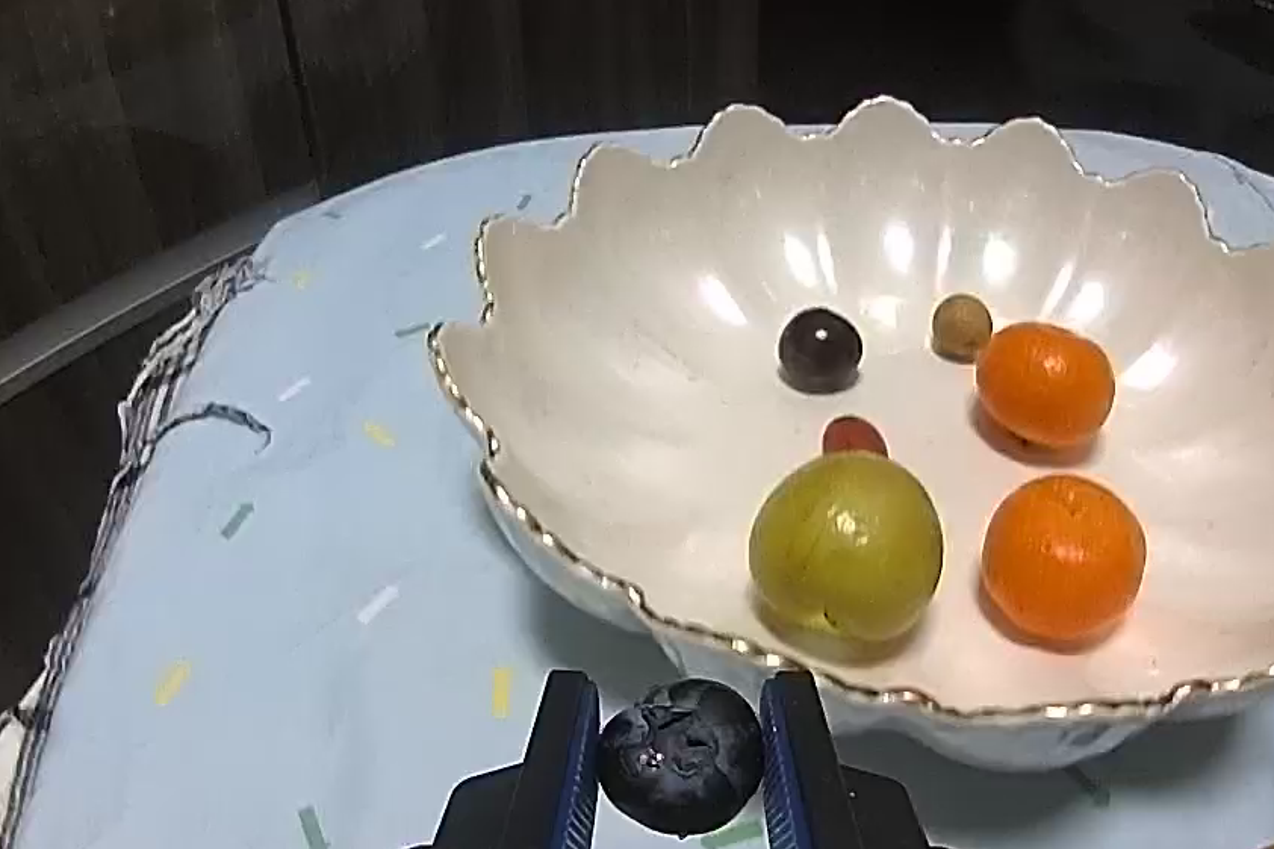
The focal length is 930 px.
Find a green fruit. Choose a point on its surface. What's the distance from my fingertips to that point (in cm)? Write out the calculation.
Where the fingertips would meet: at (669, 708), depth ≈ 13.1 cm
Green fruit: at (843, 542), depth ≈ 21.0 cm
Forward = object depth - fingertip depth = 21.0 - 13.1 = 7.9 cm
Right of the fingertips ≈ 4.0 cm
Down from the fingertips ≈ -1.7 cm
Total distance = √(forward² + right² + down²) = √(7.9² + 4.0² + (-1.7)²) = 9.0 cm
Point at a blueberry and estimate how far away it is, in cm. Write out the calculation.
Pixel: (684, 754)
Edges: (627, 814), (741, 699)
Size in pixels = √((741 - 627)² + (814 - 699)²) = 162 px
Physical size ≈ 2.0 cm
Depth = focal length · physical size / size in pixels = 930 · 2.0 / 162 = 11.5 cm
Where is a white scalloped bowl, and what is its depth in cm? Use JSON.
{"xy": [633, 412], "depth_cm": 29.9}
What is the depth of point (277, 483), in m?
0.291
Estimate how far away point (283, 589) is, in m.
0.258
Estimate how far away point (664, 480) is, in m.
0.283
